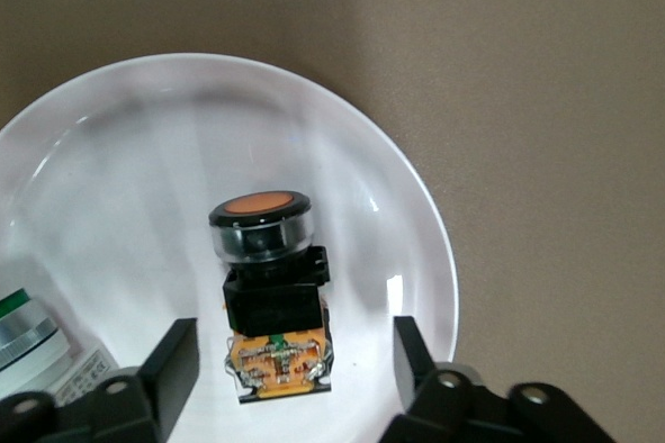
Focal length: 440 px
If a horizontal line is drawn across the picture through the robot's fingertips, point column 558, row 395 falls below it.
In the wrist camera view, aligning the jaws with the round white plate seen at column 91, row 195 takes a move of 0.076 meters left and 0.052 meters up.
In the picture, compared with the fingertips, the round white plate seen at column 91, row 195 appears higher.
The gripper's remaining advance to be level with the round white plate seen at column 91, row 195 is 0.006 meters.
